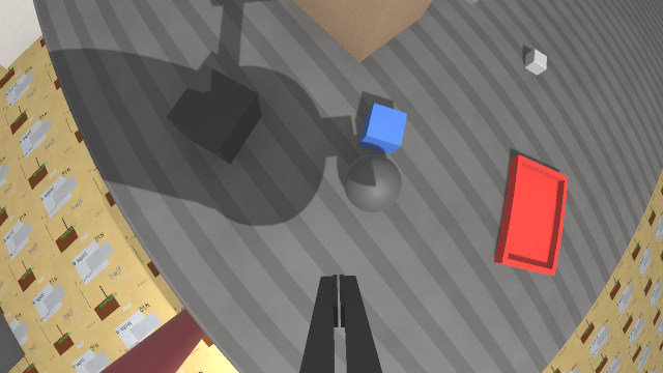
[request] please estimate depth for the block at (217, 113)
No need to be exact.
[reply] 20 centimetres.
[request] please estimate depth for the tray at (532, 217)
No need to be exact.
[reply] 26 centimetres.
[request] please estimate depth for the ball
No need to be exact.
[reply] 21 centimetres.
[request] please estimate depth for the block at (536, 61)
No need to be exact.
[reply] 27 centimetres.
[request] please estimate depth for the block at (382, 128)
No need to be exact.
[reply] 23 centimetres.
